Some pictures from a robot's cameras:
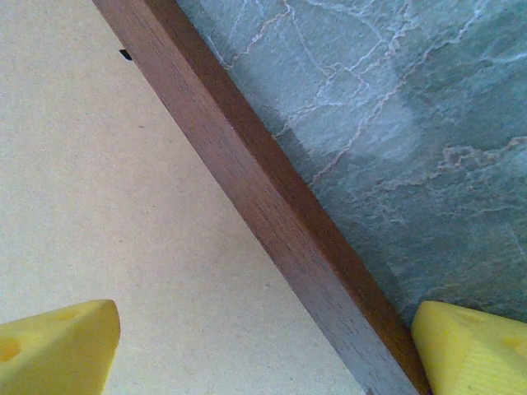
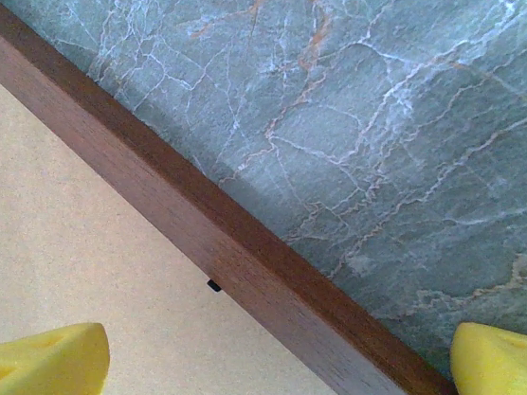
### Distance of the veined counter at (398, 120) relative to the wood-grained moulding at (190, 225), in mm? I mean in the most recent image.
61

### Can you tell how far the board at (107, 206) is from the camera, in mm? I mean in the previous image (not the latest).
144

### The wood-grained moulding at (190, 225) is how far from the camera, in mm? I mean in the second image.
104

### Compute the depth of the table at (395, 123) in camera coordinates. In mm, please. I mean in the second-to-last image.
80

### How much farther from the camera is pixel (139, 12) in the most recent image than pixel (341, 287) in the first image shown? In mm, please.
32

